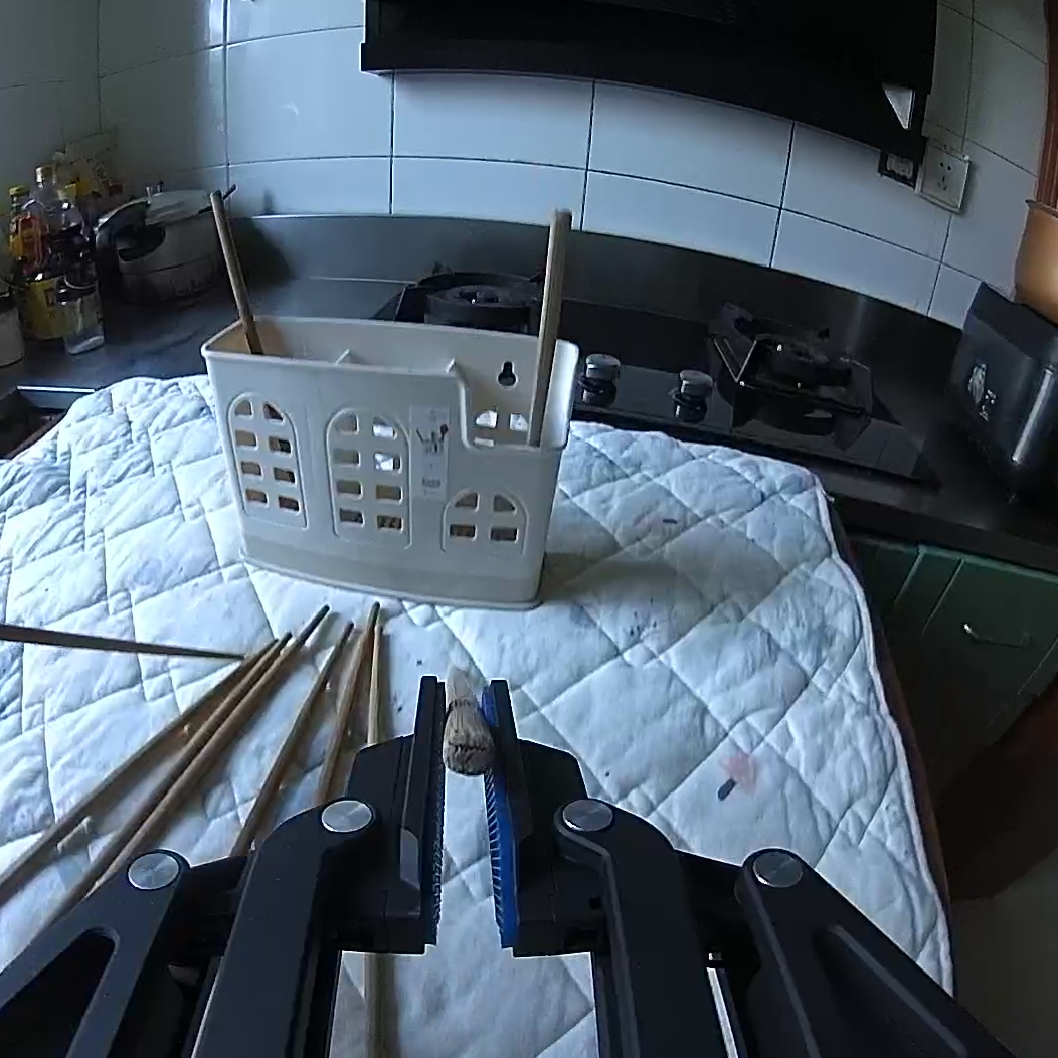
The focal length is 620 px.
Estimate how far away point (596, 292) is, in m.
0.953
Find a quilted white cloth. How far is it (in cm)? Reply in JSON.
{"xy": [694, 646], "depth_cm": 33.8}
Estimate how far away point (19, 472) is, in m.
0.440
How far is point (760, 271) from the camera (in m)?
0.856
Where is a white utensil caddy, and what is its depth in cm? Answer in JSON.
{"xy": [381, 464], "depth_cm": 31.3}
